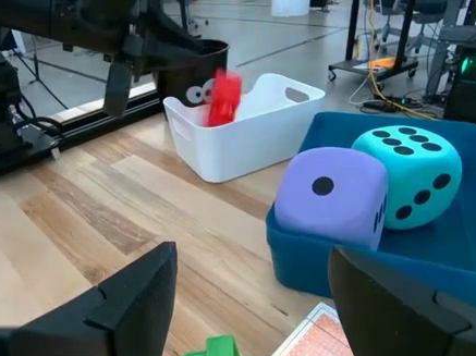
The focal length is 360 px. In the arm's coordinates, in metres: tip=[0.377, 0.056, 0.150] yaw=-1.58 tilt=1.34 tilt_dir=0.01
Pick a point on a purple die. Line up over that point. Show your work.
Purple die: at (332, 191)
Spot straight below the gripper: below the image
Offset right in the image ≈ 0.070 m
Offset up in the image ≈ 0.154 m
Image right, in the arm's axes = (cos(yaw), sin(yaw)) = (cos(-1.58), sin(-1.58)) = (-0.009, -1.000)
Image up, in the arm's axes = (-sin(yaw), cos(yaw)) = (1.000, -0.009)
Move = offset right × image right + offset up × image up = 0.070 × (-0.009, -1.000) + 0.154 × (1.000, -0.009) = (0.153, -0.071) m
Goal = tip + move = (0.377, 0.056) + (0.153, -0.071) = (0.530, -0.015) m
Length of the move = √(0.153² + (-0.071)²) = 0.169 m
Lined up before moving (within 0.02 m)? 0.169 ≥ 0.02, so no
